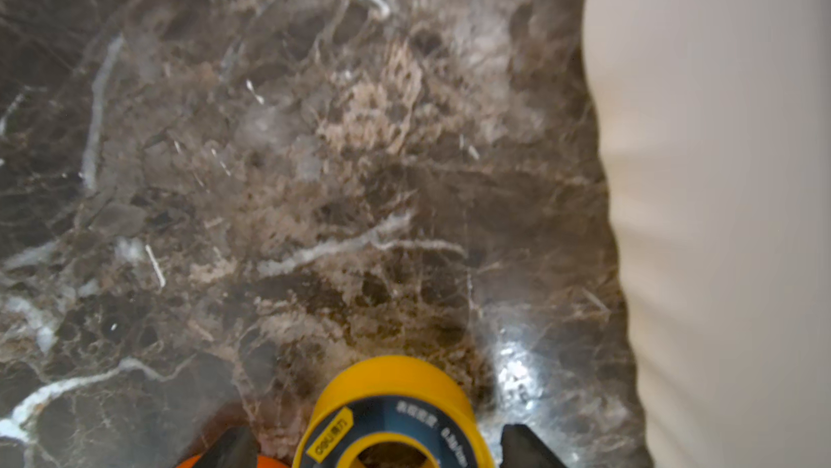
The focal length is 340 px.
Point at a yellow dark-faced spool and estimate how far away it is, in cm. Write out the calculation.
Location: (390, 399)
Edge pixels: (296, 454), (489, 454)
Apparent size = 489 - 296 = 193 px
Actual size ≈ 5.2 cm
Distance = focal length · actual size / apparent size = 340 · 5.2 / 193 = 9.2 cm
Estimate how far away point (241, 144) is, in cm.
9.6
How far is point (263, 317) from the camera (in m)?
0.10
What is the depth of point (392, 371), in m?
0.10
